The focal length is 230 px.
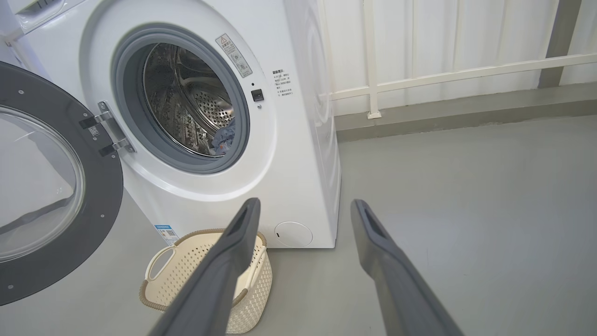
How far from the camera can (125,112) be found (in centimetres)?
52.1

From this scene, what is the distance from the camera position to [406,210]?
0.706 m

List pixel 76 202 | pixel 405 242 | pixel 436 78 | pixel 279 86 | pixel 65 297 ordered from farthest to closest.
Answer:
pixel 436 78 > pixel 65 297 > pixel 405 242 > pixel 76 202 > pixel 279 86

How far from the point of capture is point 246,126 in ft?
1.595

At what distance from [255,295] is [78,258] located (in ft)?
1.293

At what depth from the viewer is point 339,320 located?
0.474 meters

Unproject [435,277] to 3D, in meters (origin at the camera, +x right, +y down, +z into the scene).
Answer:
(0.304, 0.248, 0.506)

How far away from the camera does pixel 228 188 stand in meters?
0.588

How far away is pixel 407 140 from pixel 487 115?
1.232ft

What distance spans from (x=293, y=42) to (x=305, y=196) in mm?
318

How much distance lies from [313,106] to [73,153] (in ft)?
1.688

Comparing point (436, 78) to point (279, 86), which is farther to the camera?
point (436, 78)

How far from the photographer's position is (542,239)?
0.518m

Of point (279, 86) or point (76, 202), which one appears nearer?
point (279, 86)

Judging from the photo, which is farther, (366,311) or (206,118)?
(206,118)

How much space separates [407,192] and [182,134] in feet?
2.537

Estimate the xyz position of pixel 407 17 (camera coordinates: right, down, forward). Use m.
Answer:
(0.488, -0.670, 1.011)

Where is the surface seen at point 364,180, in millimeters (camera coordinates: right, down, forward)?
(259, 54, 901)

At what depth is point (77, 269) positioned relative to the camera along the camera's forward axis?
0.793 metres

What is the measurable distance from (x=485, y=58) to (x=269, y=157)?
118.6cm

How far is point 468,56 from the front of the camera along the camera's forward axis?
3.456 feet

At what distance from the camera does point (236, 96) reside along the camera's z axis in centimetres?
45.3

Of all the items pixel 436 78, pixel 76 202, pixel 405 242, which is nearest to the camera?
pixel 76 202
